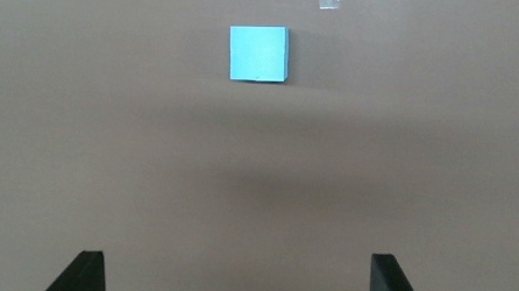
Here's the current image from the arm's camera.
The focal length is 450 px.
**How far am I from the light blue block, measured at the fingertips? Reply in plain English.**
0.390 metres.

